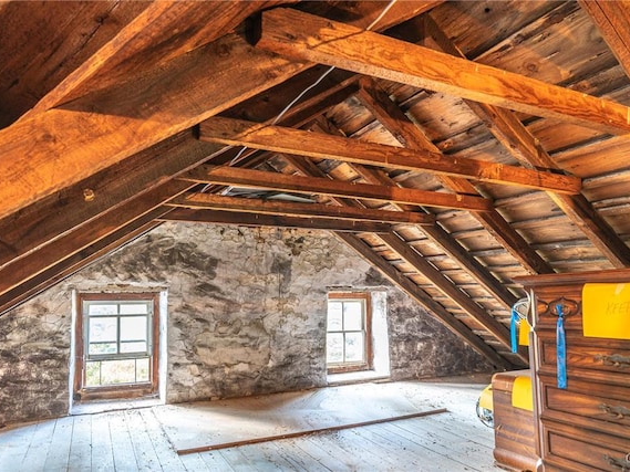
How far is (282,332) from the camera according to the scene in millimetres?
5005

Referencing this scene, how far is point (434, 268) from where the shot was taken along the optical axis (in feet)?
15.8

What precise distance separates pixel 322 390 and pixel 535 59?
4010mm

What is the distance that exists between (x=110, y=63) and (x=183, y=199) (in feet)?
7.25

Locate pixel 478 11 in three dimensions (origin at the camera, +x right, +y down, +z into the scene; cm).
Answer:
(79, -109, 210)

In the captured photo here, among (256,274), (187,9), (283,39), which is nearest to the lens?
(187,9)

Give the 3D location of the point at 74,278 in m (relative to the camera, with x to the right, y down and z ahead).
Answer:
(-2.32, 0.41, 4.16)

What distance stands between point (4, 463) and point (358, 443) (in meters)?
2.54

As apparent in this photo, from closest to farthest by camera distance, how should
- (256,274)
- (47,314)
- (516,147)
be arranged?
(516,147)
(47,314)
(256,274)

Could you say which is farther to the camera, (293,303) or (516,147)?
(293,303)

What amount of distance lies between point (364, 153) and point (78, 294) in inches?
135

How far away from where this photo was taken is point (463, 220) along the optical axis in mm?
3887

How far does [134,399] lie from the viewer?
175 inches

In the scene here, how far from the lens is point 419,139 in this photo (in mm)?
3044

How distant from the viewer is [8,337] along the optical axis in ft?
12.9

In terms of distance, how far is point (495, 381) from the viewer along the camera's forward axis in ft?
10.1

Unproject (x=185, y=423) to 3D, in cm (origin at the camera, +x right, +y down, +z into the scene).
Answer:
(-114, 166, 382)

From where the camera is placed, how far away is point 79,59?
36.0 inches

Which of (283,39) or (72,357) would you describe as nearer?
(283,39)

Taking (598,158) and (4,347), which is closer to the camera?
(598,158)

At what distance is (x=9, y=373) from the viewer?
392 cm

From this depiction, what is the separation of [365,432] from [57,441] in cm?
249

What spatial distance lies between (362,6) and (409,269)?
4.12m
